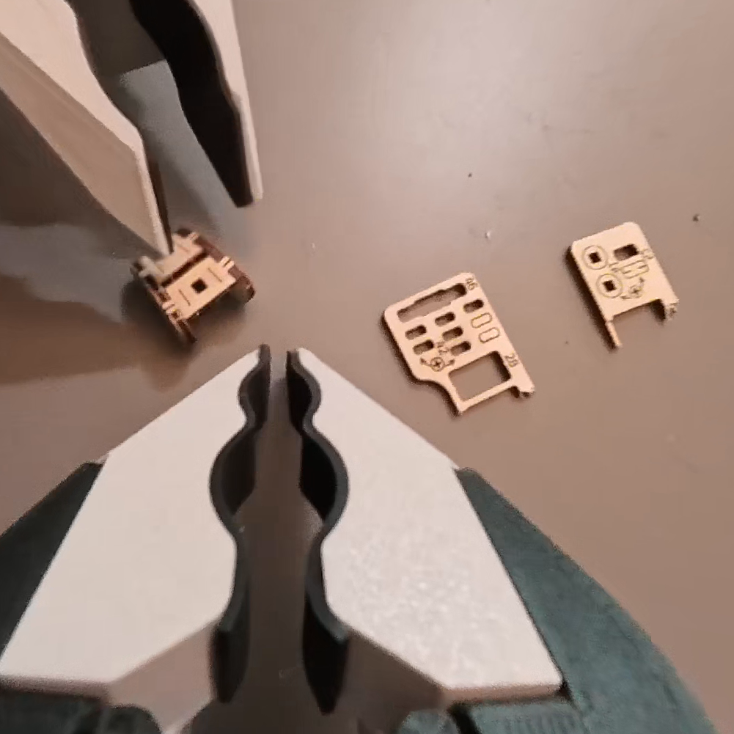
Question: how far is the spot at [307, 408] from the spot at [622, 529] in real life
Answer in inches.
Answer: 3.8 inches

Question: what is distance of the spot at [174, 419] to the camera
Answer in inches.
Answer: 4.0 inches

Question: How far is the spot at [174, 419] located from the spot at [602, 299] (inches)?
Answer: 5.0 inches

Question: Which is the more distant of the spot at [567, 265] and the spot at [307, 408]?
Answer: the spot at [567, 265]

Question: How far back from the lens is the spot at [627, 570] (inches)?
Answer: 6.4 inches

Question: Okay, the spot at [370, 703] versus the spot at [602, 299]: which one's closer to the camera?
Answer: the spot at [370, 703]

